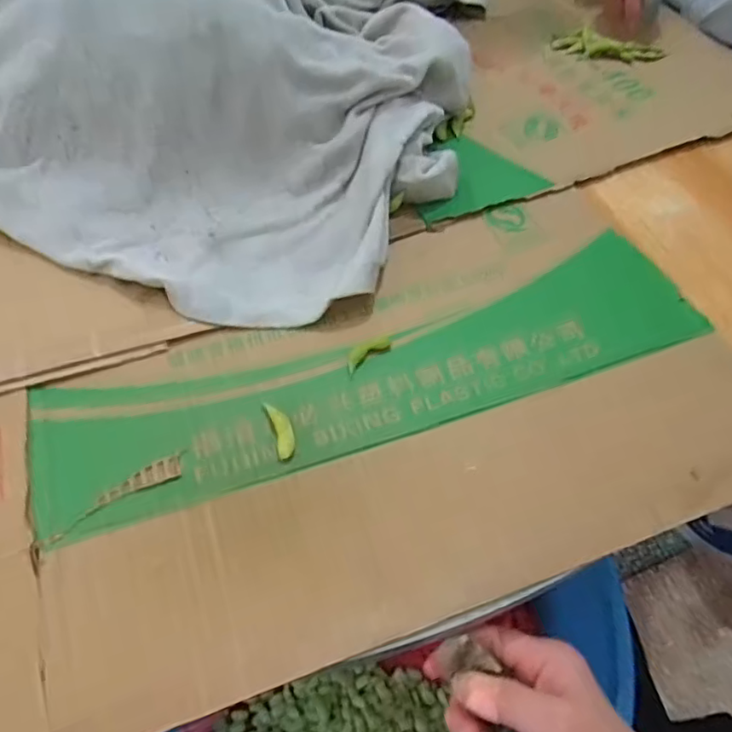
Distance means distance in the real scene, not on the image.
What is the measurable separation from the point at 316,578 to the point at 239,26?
42.6 cm

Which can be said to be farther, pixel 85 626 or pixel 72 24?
pixel 72 24

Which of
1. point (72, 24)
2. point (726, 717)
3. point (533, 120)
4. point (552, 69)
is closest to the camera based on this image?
point (72, 24)

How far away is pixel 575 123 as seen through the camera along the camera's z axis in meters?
0.643

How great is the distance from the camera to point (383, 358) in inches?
17.89

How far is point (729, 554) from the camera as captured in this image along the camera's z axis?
3.678 ft

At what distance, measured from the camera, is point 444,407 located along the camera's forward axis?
0.430m

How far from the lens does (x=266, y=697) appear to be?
1.829 feet

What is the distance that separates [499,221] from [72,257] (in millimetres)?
365

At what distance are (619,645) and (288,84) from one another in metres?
0.525

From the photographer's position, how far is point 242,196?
0.544 m

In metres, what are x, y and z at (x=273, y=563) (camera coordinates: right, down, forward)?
(-0.056, 0.118, 0.366)

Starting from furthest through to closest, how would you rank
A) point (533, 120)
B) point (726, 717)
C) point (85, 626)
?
point (726, 717), point (533, 120), point (85, 626)

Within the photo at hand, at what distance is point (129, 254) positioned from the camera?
0.490 metres

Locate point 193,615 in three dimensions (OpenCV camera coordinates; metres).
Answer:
(-0.097, 0.141, 0.346)

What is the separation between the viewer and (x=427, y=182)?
1.747 ft

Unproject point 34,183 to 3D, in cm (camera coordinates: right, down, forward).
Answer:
(-27.6, -15.2, 50.3)

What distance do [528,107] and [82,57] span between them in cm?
44.5

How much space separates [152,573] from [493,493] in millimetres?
215

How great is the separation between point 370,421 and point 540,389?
5.03 inches

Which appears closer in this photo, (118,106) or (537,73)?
(118,106)

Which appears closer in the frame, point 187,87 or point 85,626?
point 85,626

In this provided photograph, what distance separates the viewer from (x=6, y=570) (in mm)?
355
